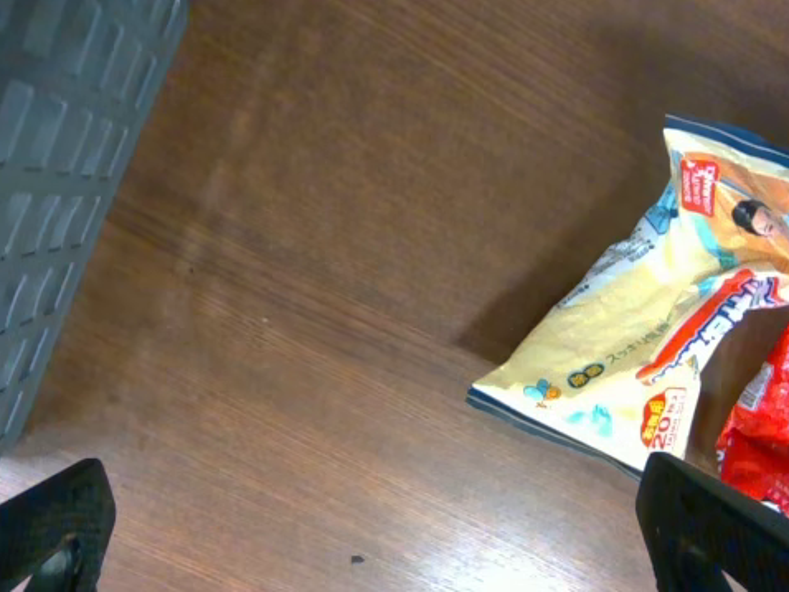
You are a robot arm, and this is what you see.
As pictured, are the gripper fingers to the right or the left of the yellow snack bag @ (x=758, y=230)?
A) left B) right

A

To land on the grey basket @ (x=5, y=83), should the yellow snack bag @ (x=758, y=230) move up or down on screen?
A) up B) down

A

Does sliding the yellow snack bag @ (x=758, y=230) across to the grey basket @ (x=5, y=83) bring it closer to the camera or take it farther from the camera?
A) closer B) farther

A

Is the yellow snack bag @ (x=758, y=230) to the left or right of the grey basket @ (x=5, y=83) in the image?
A) left B) right

B

